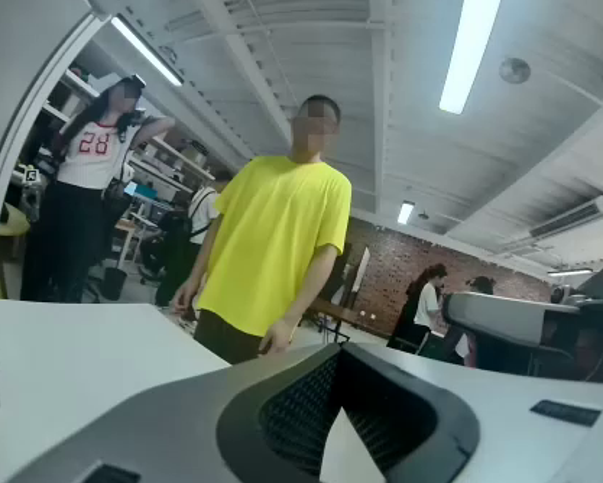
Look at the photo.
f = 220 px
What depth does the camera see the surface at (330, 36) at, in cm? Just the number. 143.8
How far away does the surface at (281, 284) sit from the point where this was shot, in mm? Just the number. 783
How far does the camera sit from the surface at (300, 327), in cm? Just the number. 350.8
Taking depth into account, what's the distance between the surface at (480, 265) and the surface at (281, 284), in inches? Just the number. 202.1
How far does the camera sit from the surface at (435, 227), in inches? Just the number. 172.9
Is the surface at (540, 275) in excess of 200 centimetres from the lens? yes
